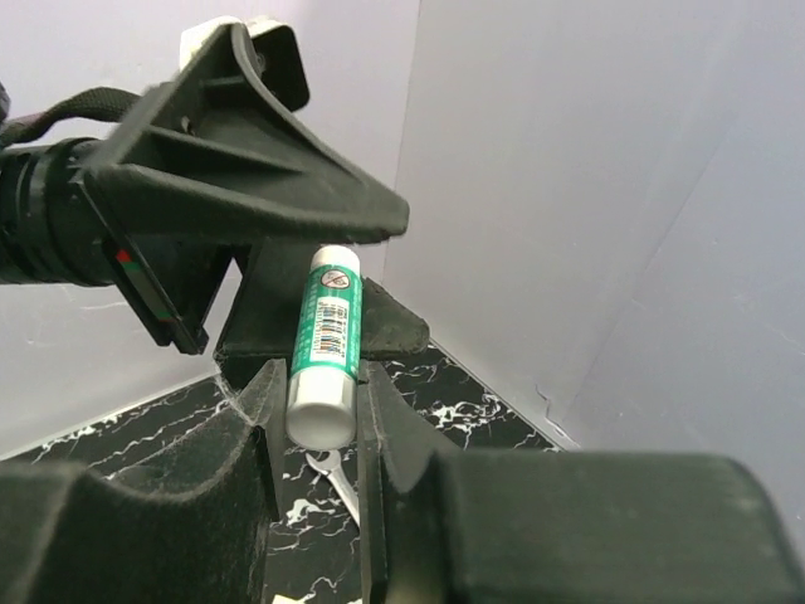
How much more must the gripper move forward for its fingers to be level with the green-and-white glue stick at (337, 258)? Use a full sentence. Along the tool axis, the green-and-white glue stick at (337, 258) sits beyond the tool tip by 1.7in.
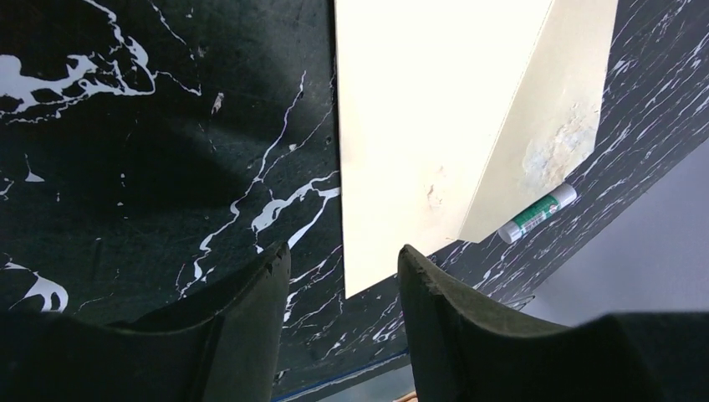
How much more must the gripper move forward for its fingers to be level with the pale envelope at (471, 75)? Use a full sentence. Along the tool axis, the pale envelope at (471, 75) sits beyond the tool tip by 2.9in.
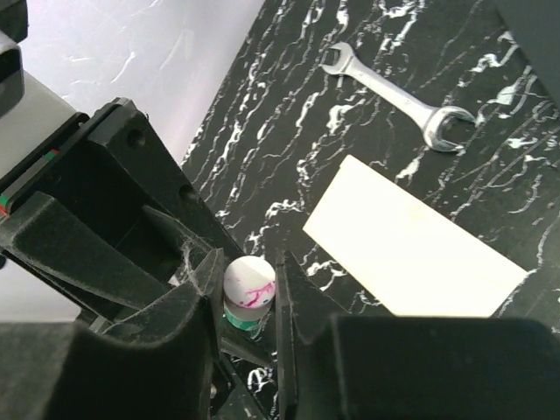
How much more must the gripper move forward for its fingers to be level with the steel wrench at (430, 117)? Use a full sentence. Along the tool axis, the steel wrench at (430, 117) sits beyond the tool tip by 9.6in.
